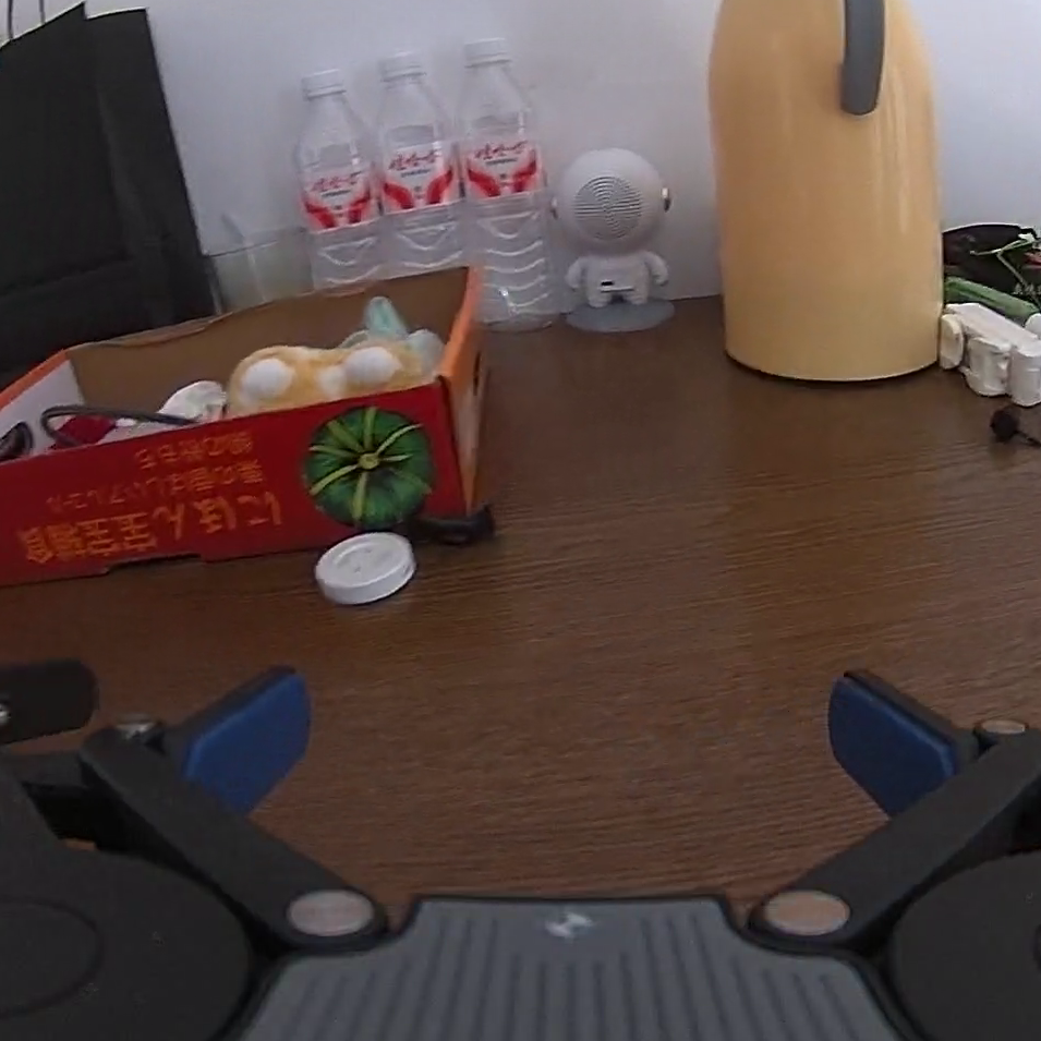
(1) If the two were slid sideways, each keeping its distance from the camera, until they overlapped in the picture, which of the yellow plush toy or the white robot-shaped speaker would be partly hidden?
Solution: the white robot-shaped speaker
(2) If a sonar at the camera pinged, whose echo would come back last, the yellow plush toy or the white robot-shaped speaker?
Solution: the white robot-shaped speaker
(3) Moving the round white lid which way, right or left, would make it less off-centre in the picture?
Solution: right
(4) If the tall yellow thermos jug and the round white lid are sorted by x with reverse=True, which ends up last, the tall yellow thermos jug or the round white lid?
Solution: the round white lid
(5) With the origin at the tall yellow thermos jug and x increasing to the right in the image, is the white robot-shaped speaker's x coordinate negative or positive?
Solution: negative
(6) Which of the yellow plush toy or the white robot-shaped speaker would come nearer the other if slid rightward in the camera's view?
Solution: the yellow plush toy
